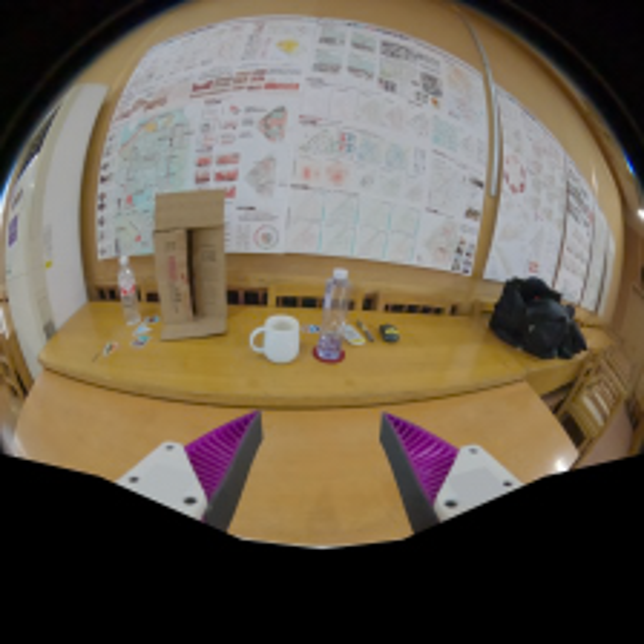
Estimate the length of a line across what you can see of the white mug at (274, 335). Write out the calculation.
Actual span ~ 10.6 cm
Endpoints: (274, 317), (274, 360)
Span in the image = 360 - 317 = 43 px
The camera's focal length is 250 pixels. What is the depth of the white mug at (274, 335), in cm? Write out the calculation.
Depth = focal length * actual span / span in the image = 250 * 10.6 / 43 = 61.6 cm
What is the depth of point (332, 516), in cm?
33.1
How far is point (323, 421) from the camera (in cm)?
53.2
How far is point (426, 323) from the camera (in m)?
0.94
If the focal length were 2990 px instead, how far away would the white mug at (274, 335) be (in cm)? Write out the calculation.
Depth = focal length * actual span / span in the image = 2990 * 10.6 / 43 = 737.1 cm
